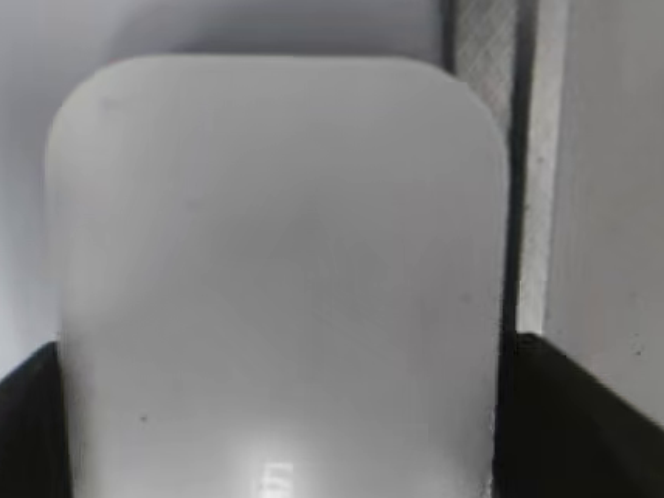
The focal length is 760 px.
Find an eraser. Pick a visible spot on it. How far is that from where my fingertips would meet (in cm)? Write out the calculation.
Where the fingertips would meet: at (289, 387), depth ≈ 12.1 cm
Eraser: at (278, 272), depth ≈ 10.1 cm
Forward = object depth - fingertip depth = 10.1 - 12.1 = -2.0 cm
Right of the fingertips ≈ -0.1 cm
Down from the fingertips ≈ -2.0 cm
Straight-line distance = √(forward² + right² + down²) = √((-2.0)² + (-0.1)² + (-2.0)²) = 2.8 cm
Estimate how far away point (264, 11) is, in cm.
11.6
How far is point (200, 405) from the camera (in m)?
0.10
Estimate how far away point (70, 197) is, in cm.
9.9
